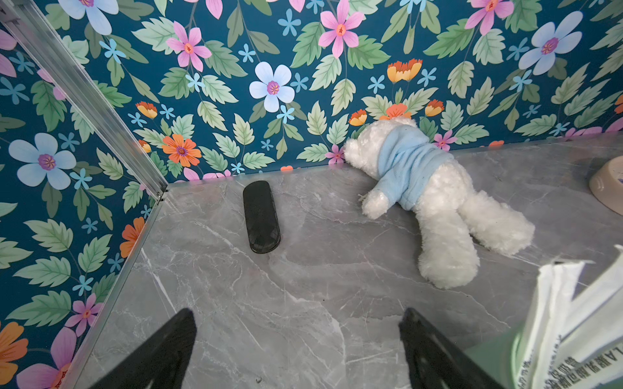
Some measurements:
Question: A stop to keep the teddy bear from being dragged toward the gripper should go on which side of the teddy bear, left or right, in the camera's view?
Answer: left

Question: From the camera's view, does the teddy bear add to the count of things on the gripper's left side?
Answer: no

